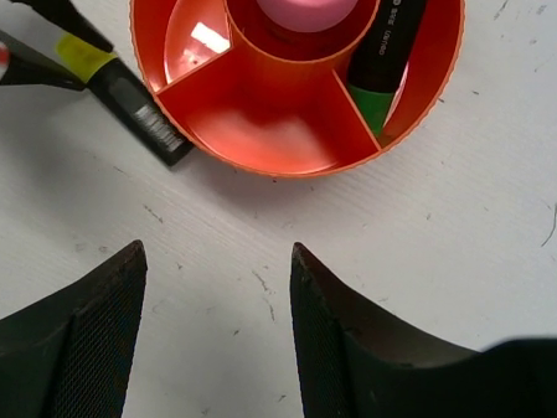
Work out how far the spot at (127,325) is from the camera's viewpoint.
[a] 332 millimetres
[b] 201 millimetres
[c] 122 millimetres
c

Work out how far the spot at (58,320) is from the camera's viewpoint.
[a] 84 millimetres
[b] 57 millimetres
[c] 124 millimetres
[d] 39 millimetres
a

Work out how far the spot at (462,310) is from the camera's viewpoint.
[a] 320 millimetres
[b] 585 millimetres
a

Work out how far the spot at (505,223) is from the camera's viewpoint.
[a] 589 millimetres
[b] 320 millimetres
b

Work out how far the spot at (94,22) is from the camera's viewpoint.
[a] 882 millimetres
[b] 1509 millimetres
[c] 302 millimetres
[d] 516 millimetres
c

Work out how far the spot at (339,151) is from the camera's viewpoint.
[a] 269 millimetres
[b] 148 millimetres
a

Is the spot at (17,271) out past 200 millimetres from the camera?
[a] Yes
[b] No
a

